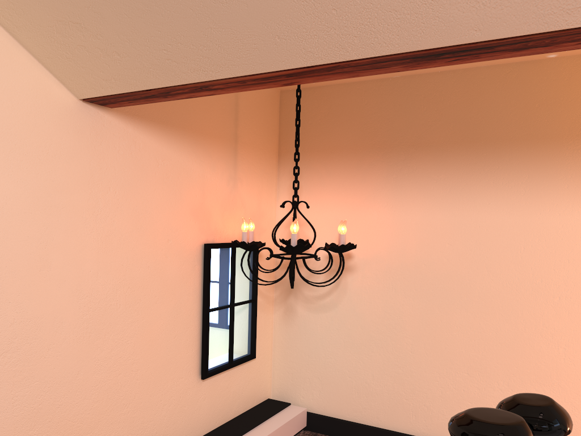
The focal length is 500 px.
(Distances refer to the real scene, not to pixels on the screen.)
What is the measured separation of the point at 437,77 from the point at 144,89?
152 cm

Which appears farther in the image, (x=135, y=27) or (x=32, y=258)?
(x=32, y=258)

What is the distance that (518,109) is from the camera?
229 centimetres

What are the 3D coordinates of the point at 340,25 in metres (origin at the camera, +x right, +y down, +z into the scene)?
(0.12, -0.49, 1.16)

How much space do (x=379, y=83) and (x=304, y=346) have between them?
148cm

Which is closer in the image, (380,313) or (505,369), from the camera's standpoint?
(505,369)

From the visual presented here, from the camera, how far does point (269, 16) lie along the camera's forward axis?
47.0 inches

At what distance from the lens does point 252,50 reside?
1.30 m

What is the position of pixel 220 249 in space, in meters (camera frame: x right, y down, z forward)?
(-0.34, 0.06, 2.43)

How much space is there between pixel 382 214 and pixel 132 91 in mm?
1438

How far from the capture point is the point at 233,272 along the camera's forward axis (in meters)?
2.51

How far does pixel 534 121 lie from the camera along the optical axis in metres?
2.26

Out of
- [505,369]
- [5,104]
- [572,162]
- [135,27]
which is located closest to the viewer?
[135,27]

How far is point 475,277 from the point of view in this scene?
2.38 meters

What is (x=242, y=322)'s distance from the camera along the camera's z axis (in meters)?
2.64

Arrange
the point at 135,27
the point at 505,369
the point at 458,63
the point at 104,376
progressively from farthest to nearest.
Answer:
the point at 505,369 > the point at 104,376 > the point at 135,27 > the point at 458,63

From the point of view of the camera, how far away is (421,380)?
253 centimetres

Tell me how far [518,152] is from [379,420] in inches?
59.6

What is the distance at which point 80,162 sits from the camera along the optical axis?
1723mm

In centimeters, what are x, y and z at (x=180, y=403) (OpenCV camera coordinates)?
(-49, 74, 225)

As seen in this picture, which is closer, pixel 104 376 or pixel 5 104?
pixel 5 104

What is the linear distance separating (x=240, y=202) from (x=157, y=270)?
2.17ft

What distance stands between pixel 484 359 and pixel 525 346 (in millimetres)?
197
